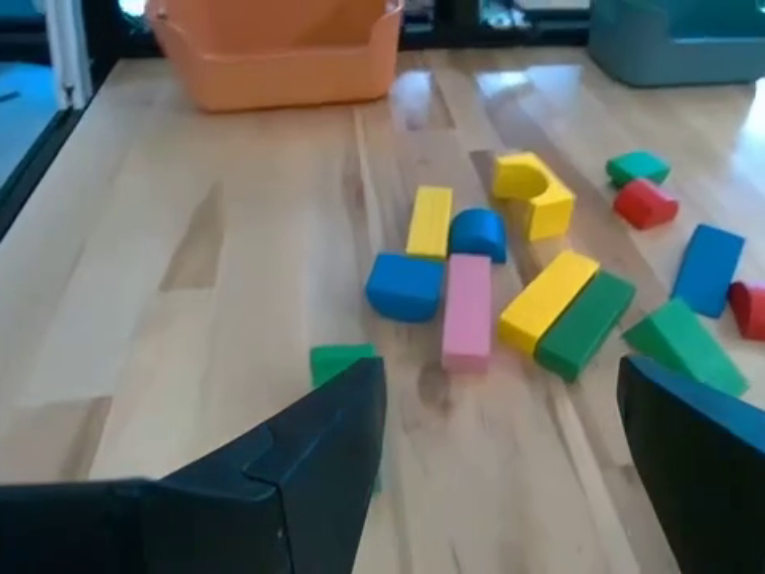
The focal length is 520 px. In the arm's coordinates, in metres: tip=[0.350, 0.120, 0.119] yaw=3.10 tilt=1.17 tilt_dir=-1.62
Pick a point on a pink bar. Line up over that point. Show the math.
Pink bar: at (466, 311)
Where the gripper would land: below the image
Offset right in the image ≈ -0.003 m
Offset up in the image ≈ 0.128 m
Image right, in the arm's axes = (cos(yaw), sin(yaw)) = (cos(3.10), sin(3.10)) = (-0.999, 0.042)
Image up, in the arm's axes = (-sin(yaw), cos(yaw)) = (-0.042, -0.999)
Move = offset right × image right + offset up × image up = -0.003 × (-0.999, 0.042) + 0.128 × (-0.042, -0.999) = (-0.002, -0.128) m
Target = tip + move = (0.350, 0.120) + (-0.002, -0.128) = (0.348, -0.008) m
Distance to move = √((-0.002)² + (-0.128)²) = 0.128 m
Lined up before moving (within 0.02 m)? 0.128 ≥ 0.02, so no
